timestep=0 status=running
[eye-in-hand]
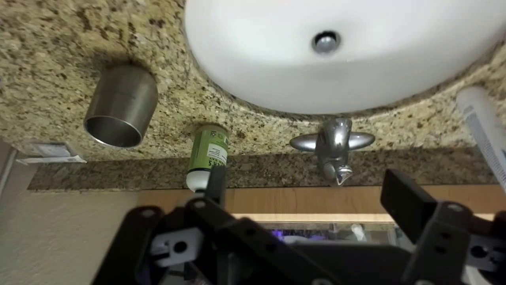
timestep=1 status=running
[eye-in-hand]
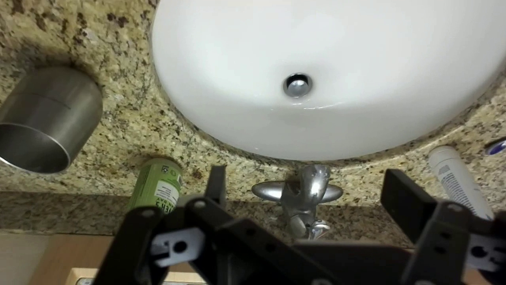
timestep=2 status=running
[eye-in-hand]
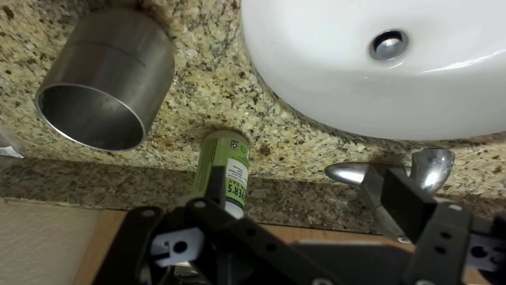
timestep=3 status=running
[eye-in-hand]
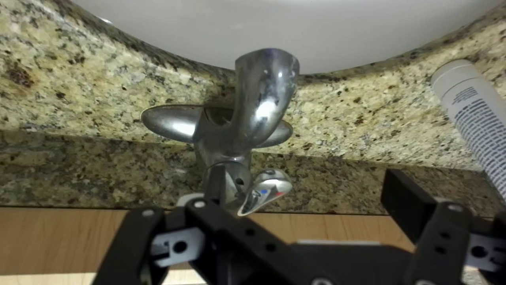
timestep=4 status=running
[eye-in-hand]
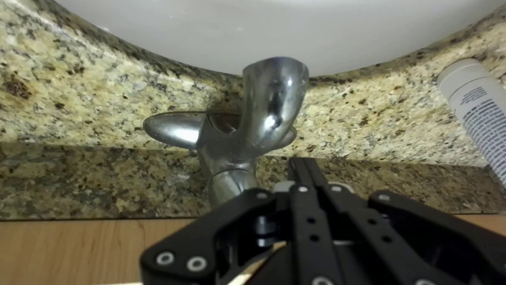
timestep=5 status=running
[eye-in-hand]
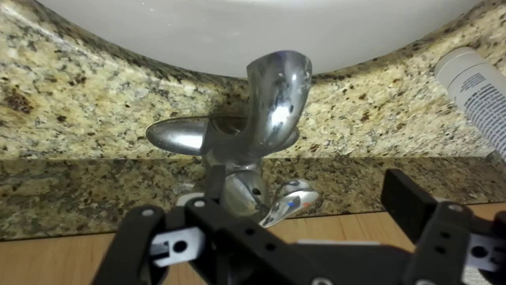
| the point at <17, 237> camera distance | 23.9 centimeters |
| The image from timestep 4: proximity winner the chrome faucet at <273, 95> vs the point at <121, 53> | the chrome faucet at <273, 95> |
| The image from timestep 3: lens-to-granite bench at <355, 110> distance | 31.8 centimeters |
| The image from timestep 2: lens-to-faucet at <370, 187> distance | 40.7 centimeters |
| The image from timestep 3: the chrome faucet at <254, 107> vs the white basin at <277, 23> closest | the chrome faucet |
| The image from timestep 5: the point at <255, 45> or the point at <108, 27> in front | the point at <108, 27> |
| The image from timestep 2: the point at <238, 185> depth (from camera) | 35.3 centimeters |
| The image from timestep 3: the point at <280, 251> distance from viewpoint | 8.3 centimeters |
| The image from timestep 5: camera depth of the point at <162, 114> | 26.2 centimeters |
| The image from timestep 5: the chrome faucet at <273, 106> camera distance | 17.8 centimeters |
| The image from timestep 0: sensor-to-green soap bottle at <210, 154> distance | 52.4 centimeters |
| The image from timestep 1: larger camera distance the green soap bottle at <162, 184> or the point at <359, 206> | the point at <359, 206> |
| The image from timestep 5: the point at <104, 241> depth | 25.2 centimeters |
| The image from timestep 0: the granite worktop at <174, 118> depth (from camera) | 56.2 centimeters |
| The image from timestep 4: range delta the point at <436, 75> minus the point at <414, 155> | -13.1 centimeters |
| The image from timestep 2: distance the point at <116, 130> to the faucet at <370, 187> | 33.0 centimeters |
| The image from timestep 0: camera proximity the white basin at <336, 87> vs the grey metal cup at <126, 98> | the grey metal cup |
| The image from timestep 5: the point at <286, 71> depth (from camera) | 16.7 centimeters |
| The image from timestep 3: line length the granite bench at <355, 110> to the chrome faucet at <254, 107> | 17.3 centimeters |
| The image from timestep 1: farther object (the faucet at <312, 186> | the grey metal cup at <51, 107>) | the faucet |
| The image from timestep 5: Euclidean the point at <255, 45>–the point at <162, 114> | 10.2 centimeters |
